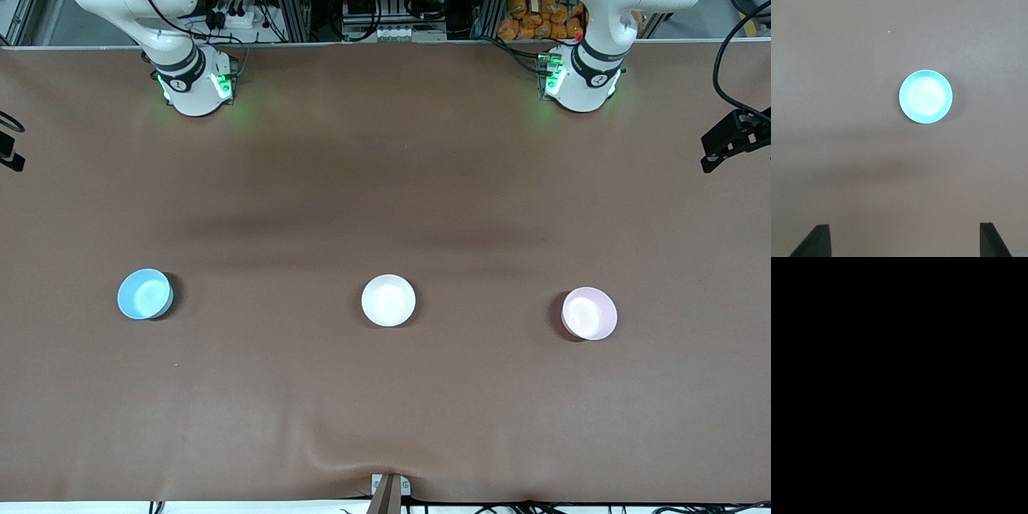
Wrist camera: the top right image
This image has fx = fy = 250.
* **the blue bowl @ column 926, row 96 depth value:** 60.9 cm
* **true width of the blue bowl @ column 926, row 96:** 12.5 cm
